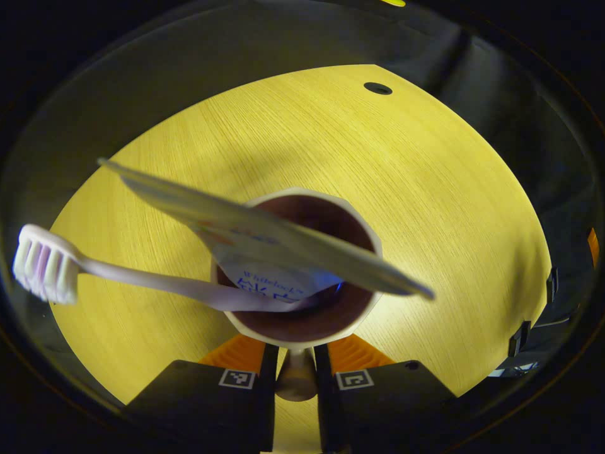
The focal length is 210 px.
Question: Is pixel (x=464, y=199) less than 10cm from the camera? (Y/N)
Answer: N

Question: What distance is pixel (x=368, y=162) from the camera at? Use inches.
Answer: The depth is 8.8in.

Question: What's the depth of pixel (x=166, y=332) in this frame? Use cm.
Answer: Its depth is about 15.7cm.

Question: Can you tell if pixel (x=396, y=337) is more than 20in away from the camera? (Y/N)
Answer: N

